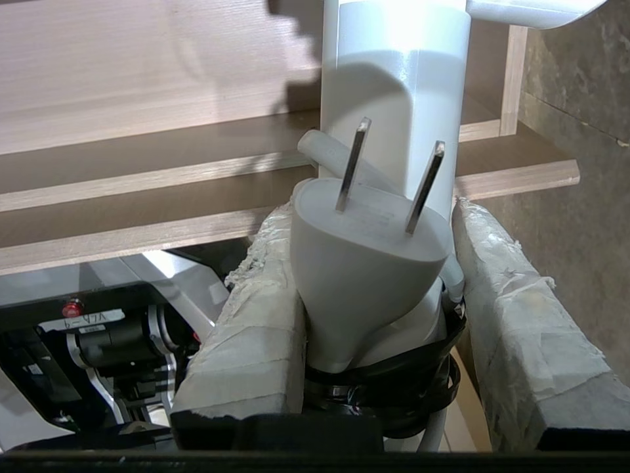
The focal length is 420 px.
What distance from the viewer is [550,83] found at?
0.522 metres

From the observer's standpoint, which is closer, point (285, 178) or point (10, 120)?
point (285, 178)

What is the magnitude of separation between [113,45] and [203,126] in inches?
4.88

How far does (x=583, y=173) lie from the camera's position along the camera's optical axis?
0.482 meters

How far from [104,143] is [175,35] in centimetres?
15.3

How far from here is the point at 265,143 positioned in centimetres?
45.9

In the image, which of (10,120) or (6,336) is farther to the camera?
(6,336)

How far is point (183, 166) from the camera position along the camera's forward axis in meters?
0.438

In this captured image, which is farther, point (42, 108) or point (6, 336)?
point (6, 336)

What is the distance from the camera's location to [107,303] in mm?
685

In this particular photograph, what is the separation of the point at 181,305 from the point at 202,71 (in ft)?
1.204

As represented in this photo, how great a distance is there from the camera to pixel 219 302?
2.306 ft

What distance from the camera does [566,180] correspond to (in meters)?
0.373

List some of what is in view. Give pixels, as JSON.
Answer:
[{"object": "grey plug", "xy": [360, 263]}]

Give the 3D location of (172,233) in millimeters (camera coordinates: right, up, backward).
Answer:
(-125, 3, -386)

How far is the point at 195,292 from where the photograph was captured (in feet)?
2.262

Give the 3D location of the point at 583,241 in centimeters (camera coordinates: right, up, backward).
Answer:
(33.8, -0.6, -50.5)

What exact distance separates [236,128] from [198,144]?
51 millimetres
